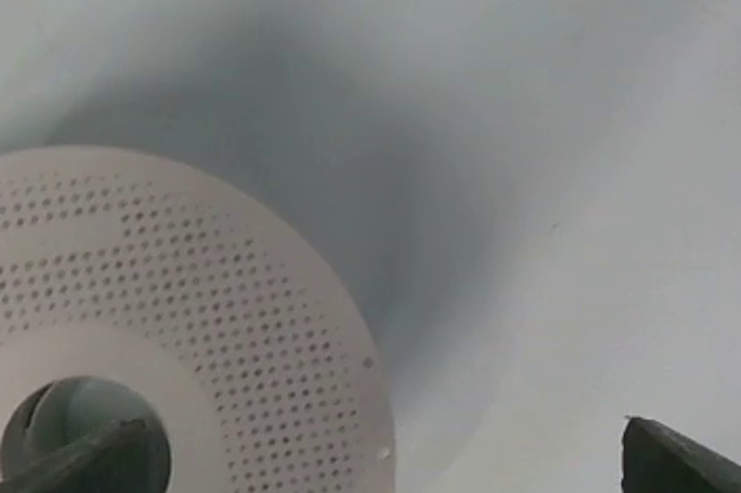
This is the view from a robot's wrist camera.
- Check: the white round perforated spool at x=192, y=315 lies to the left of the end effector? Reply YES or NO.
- YES
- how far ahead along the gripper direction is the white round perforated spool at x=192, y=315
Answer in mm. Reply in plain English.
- Depth-wise, along the approach, the white round perforated spool at x=192, y=315 lies in front of the fingers by 88 mm.
